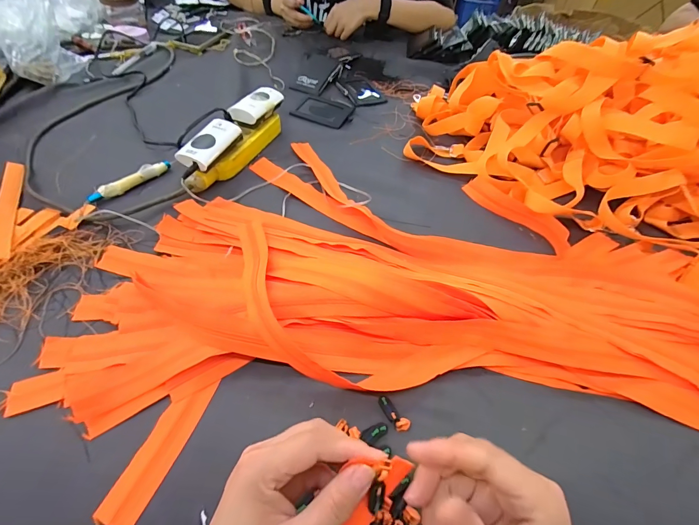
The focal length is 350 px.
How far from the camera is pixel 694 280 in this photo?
0.400 m

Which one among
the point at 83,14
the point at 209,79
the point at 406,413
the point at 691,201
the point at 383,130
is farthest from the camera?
the point at 83,14

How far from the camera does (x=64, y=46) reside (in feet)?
2.446

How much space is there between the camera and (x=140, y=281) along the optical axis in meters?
0.382

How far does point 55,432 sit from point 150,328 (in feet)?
0.366

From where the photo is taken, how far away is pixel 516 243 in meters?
0.501

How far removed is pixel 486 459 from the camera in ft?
0.661

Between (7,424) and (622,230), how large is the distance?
2.435ft

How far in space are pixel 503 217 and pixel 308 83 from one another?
0.482m

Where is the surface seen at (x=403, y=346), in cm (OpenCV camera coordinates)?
(5.8, 9.0, 37.0)

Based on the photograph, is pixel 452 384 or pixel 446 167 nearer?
pixel 452 384

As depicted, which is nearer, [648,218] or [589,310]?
[589,310]

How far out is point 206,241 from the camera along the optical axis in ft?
1.504

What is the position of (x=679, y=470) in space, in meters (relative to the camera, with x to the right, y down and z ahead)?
(0.298, 0.188, 0.312)

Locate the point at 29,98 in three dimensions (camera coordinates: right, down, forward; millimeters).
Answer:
(-594, -304, 641)

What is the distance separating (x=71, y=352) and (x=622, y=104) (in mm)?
798

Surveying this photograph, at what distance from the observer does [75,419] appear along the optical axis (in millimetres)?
302

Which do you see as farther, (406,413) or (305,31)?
(305,31)

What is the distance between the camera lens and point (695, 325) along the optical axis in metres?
0.377

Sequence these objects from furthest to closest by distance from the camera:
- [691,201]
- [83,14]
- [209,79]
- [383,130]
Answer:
[83,14] → [209,79] → [383,130] → [691,201]

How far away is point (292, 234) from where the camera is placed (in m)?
0.456

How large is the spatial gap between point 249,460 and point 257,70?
0.782m

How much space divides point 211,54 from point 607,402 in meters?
0.971
